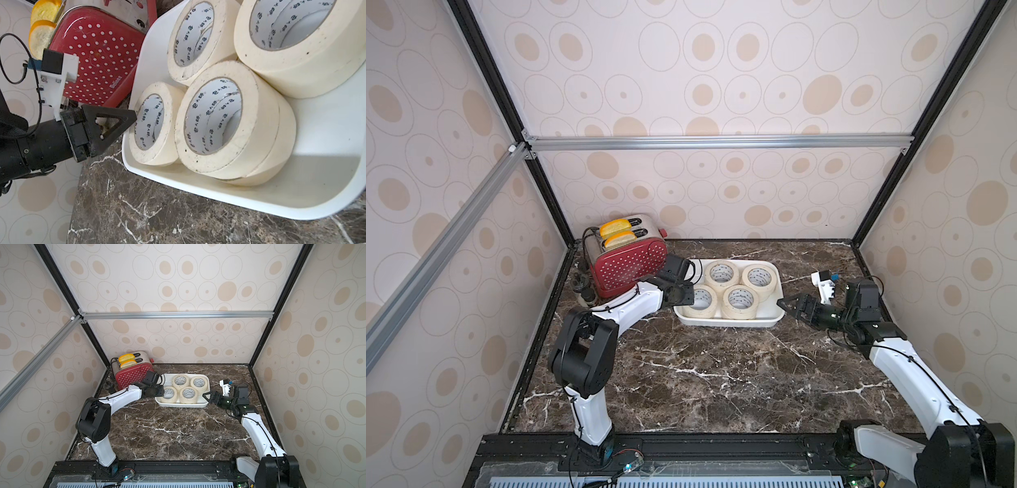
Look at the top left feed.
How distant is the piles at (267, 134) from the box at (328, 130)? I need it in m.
It's about 0.068 m.
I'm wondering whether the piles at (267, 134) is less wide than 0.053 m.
No.
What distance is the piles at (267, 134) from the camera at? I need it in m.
Depth: 0.219 m.
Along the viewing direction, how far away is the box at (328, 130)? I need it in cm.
Somewhere near 23.5 cm.
